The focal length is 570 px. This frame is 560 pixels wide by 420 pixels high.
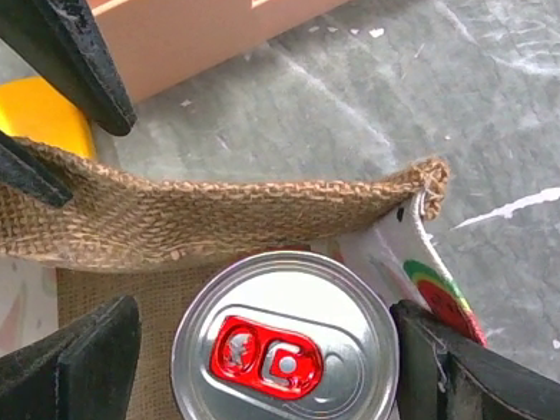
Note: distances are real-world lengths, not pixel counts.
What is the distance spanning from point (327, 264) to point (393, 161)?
0.155 m

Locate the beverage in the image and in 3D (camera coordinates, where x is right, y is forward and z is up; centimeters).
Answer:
(285,363), at (0.1, 12.3, -3.4)

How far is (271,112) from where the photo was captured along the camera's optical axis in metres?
0.268

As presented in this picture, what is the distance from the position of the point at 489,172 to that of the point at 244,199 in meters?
0.189

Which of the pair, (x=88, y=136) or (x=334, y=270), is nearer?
(x=334, y=270)

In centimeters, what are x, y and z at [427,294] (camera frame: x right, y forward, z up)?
(3.2, 12.1, -1.8)

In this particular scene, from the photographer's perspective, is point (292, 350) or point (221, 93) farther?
point (221, 93)

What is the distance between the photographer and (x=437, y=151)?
272 mm

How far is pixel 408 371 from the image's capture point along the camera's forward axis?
124 mm

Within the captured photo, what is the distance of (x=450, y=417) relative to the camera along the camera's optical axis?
94 millimetres

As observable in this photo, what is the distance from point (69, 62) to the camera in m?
0.111

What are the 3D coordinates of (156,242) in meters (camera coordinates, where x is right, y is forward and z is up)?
(-0.029, 0.132, -0.008)

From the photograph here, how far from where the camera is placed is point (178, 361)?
4.79 inches

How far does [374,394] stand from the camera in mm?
123

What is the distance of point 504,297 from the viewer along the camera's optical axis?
26.6cm

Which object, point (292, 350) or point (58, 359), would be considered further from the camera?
point (292, 350)

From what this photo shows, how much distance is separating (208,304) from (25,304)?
11.7cm

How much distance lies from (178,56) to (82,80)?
0.128m
